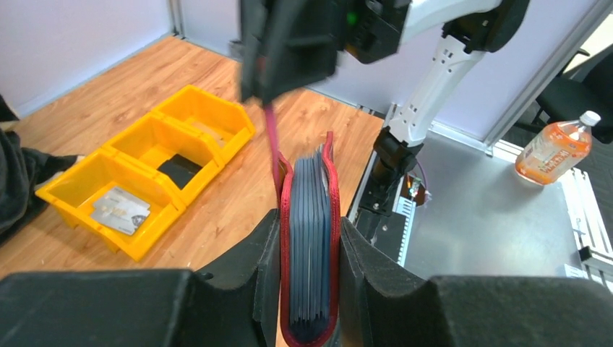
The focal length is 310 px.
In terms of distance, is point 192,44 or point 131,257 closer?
point 131,257

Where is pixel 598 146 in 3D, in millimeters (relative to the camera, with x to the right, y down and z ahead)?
(2360, -250, 2543)

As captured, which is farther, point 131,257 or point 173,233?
point 173,233

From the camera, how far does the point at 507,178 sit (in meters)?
0.807

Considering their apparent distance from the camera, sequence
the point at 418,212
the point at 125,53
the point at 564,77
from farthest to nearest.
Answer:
the point at 564,77
the point at 125,53
the point at 418,212

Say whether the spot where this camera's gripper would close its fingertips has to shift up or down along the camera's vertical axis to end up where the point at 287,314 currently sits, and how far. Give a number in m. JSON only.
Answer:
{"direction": "down", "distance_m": 0.034}

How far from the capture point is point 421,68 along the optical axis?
0.832 meters

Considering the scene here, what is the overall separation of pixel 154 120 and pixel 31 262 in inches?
12.06

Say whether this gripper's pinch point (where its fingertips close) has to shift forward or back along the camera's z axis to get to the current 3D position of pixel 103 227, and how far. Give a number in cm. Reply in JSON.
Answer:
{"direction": "forward", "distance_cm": 30.6}

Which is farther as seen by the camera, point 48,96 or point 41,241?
point 48,96

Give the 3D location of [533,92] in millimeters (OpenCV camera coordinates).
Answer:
(535, -204, 744)

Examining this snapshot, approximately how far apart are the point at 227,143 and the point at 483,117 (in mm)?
680

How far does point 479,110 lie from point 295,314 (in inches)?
34.71

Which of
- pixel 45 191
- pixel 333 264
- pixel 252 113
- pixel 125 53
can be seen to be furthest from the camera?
pixel 125 53

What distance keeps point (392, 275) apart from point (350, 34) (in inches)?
10.30

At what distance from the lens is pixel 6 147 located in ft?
1.533

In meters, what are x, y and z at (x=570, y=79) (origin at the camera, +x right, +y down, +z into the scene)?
(1.824, -0.687, 2.173)

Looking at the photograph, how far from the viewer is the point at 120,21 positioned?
2.645ft

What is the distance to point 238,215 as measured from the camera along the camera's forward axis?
59.7 centimetres

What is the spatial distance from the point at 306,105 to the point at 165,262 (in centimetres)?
52.3

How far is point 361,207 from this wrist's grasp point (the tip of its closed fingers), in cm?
52.5

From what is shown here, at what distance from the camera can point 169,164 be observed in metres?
0.637

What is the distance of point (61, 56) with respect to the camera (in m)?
0.697

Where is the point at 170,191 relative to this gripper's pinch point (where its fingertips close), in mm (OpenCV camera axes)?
(-241, 6, 383)

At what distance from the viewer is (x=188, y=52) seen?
91.2 centimetres

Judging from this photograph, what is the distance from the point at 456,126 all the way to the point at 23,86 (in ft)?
3.438

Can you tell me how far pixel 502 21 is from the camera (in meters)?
0.408
